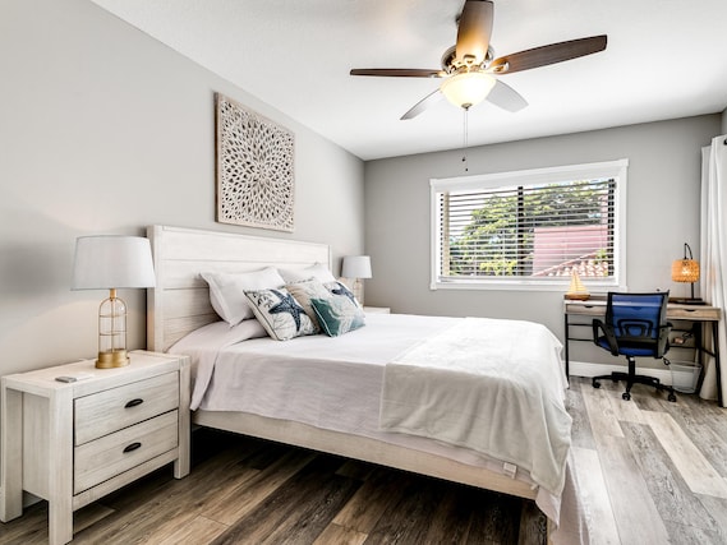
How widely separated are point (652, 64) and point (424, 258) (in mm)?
2739

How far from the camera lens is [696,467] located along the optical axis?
7.00 ft

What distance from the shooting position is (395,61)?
8.67 ft

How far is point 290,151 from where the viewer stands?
3574 mm

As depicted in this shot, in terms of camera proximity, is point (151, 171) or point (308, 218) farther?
point (308, 218)

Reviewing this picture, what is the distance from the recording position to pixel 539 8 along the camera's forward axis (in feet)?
6.87

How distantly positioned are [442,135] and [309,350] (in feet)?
9.84

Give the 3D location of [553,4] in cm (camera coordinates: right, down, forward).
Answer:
(101, -143, 207)

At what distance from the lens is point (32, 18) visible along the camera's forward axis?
6.09ft

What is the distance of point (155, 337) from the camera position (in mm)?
2309

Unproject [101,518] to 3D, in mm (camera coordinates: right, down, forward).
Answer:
(-1148, 1082, 1713)

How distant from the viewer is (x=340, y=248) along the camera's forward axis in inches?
178

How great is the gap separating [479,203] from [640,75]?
1.94 m

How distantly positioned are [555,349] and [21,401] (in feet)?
9.36

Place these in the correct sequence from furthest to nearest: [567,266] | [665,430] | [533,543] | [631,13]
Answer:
[567,266] > [665,430] > [631,13] > [533,543]

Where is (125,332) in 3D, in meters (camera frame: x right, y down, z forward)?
(-1.36, 0.34, 2.24)

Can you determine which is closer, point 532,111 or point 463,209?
point 532,111

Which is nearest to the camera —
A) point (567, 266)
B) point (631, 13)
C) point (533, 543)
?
point (533, 543)

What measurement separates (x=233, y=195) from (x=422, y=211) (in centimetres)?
249

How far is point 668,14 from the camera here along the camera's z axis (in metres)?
2.16

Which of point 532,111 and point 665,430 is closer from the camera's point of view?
point 665,430

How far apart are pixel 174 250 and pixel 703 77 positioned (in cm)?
394

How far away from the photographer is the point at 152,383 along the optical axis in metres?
1.91
